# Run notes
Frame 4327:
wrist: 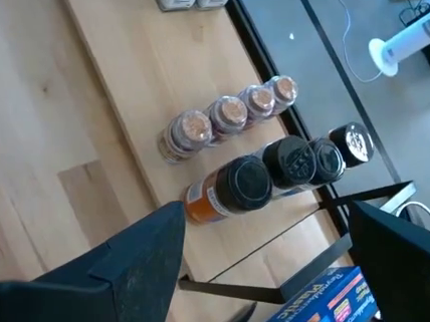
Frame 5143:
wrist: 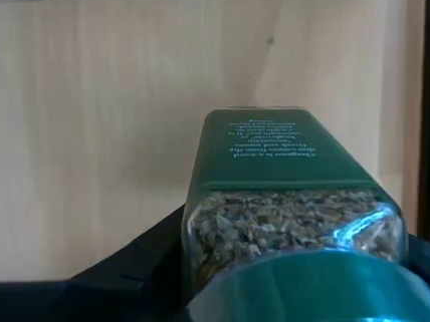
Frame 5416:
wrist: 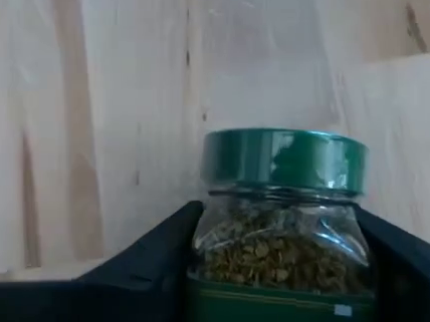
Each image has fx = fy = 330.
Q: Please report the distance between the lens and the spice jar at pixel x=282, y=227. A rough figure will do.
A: 7 cm
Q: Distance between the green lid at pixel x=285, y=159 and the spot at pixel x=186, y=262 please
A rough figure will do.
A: 4 cm
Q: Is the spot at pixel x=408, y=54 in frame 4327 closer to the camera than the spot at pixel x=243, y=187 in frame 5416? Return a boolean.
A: false
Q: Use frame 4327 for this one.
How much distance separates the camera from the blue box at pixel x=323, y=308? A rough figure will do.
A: 36 cm
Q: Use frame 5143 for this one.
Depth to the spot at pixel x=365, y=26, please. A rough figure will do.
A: 14 cm
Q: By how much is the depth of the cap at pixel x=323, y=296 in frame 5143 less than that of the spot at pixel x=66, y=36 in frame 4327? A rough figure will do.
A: 33 cm
